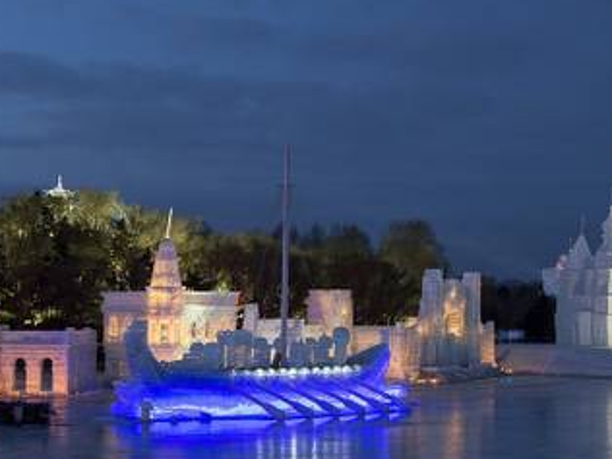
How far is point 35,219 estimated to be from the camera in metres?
65.7

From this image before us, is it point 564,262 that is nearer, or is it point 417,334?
point 417,334

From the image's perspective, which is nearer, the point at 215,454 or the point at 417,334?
the point at 215,454

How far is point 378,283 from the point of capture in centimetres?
7290

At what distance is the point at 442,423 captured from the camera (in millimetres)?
34406

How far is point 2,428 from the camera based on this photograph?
31529mm

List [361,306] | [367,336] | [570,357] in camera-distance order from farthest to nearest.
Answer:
[361,306] > [570,357] > [367,336]

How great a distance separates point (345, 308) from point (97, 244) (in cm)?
1563

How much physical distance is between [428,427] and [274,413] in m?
4.34

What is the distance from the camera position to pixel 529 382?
53911mm

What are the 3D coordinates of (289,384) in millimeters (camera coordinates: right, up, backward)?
(-462, -4344, -36413)

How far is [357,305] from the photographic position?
7216 centimetres

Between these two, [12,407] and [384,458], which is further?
[12,407]

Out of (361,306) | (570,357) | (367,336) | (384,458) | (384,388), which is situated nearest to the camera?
(384,458)

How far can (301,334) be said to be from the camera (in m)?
45.5

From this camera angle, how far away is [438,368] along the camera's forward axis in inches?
2160

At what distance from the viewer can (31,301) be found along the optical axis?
176 ft

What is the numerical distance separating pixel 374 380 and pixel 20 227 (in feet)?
105

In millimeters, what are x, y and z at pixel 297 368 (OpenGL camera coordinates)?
(-250, -3984, -37117)

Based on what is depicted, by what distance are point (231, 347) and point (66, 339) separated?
29.4ft

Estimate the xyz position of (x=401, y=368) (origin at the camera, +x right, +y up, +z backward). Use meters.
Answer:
(3.84, -5.59, -52.12)

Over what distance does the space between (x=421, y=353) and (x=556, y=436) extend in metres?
24.0

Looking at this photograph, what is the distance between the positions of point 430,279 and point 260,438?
87.5ft
